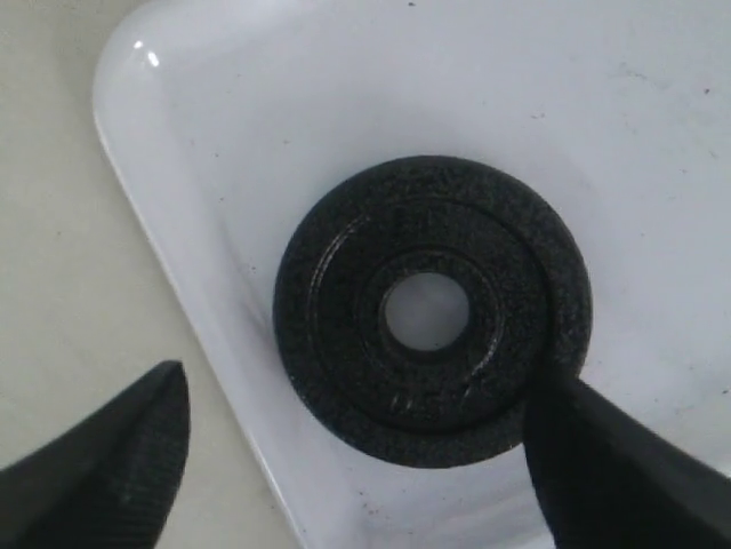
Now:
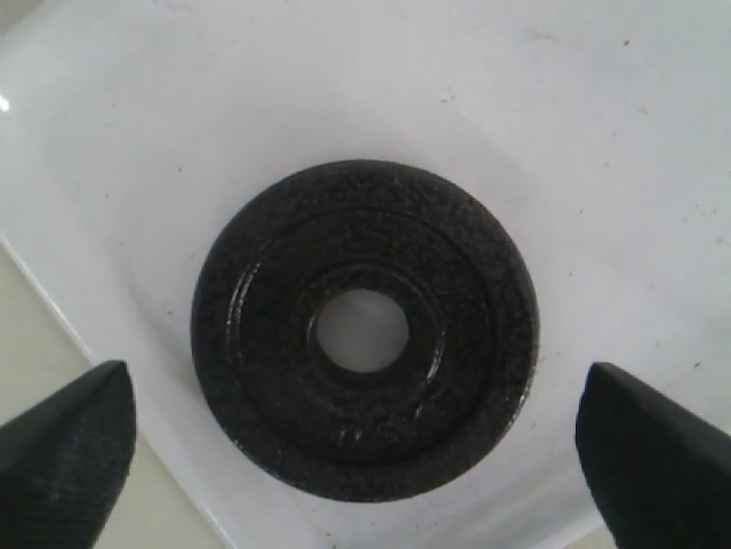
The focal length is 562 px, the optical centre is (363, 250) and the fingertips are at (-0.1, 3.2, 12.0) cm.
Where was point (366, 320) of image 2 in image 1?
[431, 303]
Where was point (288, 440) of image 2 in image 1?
[346, 398]
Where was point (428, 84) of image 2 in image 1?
[522, 99]
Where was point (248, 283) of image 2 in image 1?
[334, 251]
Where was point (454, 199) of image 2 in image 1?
[534, 205]
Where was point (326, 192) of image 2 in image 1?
[418, 181]
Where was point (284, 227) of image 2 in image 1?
[376, 206]
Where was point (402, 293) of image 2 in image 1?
[473, 282]
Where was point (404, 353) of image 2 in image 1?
[461, 338]
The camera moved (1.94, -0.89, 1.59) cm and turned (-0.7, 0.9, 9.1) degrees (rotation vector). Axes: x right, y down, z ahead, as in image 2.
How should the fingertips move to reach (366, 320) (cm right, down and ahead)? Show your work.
In image 1: (431, 303)
Lens distortion: small
Corrected for the turn = (431, 303) rotated by (0.7, -0.9, -9.1) degrees = (429, 285)
Disparity in x = 429 - 366 = 63 px
Pixels from centre = 429 - 363 = 66 px
Depth = (focal length * move right - pixels from centre * move ahead) / disparity = (562 * 1.94 - 66 * 1.59) / 63 = (1090.28 - 104.94) / 63 = 985.34 / 63 = 15.6 cm
Right of the camera = (x - centre x) * depth / focal length = (366 - 363) * 15.6 / 562 = 0.1 cm
Down from the camera = (y - centre y) * depth / focal length = (320 - 250) * 15.6 / 562 = 1.9 cm
Offset = (right, down, depth) - fingertips = (0.1, 1.9, 15.6) - (-0.1, 3.2, 12.0) = (0.2, -1.3, 3.6) cm
Would the fingertips close on that exact spot? no
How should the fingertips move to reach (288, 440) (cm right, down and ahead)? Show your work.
In image 1: (346, 398)
Lens distortion: small
Corrected for the turn = (346, 398) rotated by (0.7, -0.9, -9.1) degrees = (360, 392)
Disparity in x = 360 - 288 = 72 px
Pixels from centre = 360 - 363 = -3 px
Depth = (focal length * move right - pixels from centre * move ahead) / disparity = (562 * 1.94 - (-3) * 1.59) / 72 = (1090.28 - (-4.77)) / 72 = 1095.05 / 72 = 15.2 cm
Right of the camera = (x - centre x) * depth / focal length = (288 - 363) * 15.2 / 562 = -2.0 cm
Down from the camera = (y - centre y) * depth / focal length = (440 - 250) * 15.2 / 562 = 5.1 cm
Offset = (right, down, depth) - fingertips = (-2.0, 5.1, 15.2) - (-0.1, 3.2, 12.0) = (-1.9, 1.9, 3.2) cm
Would the fingertips close on that exact spot? no
